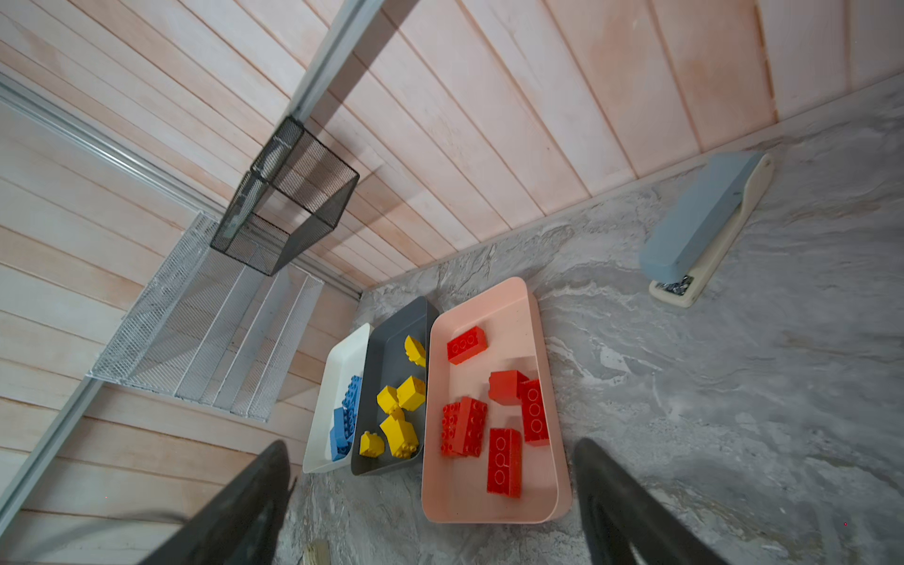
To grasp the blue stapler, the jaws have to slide right.
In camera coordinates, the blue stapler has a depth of 28.4 cm.
